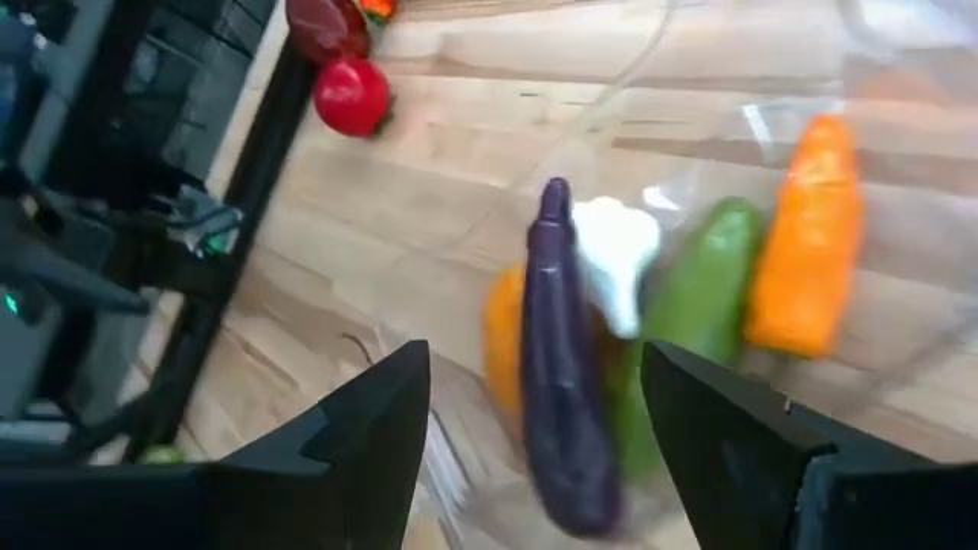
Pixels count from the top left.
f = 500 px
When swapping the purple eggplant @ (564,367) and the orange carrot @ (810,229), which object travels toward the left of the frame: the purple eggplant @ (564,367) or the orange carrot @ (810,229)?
the orange carrot
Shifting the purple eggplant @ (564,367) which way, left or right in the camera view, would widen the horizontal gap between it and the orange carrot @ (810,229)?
left
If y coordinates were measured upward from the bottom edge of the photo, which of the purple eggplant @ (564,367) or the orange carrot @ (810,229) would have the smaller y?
the purple eggplant
